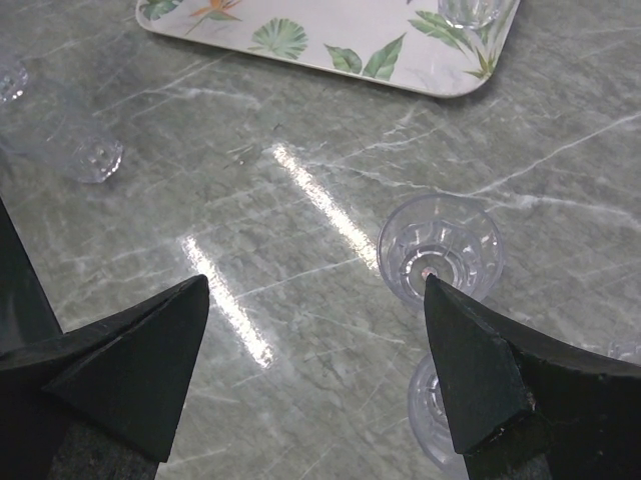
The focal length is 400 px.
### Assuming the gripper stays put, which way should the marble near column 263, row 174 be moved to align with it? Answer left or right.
Right.

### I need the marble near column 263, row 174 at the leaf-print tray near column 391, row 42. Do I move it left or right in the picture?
Right.

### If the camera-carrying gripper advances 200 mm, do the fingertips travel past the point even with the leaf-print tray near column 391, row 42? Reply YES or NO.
NO.

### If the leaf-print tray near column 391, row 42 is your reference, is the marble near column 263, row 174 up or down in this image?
Down.

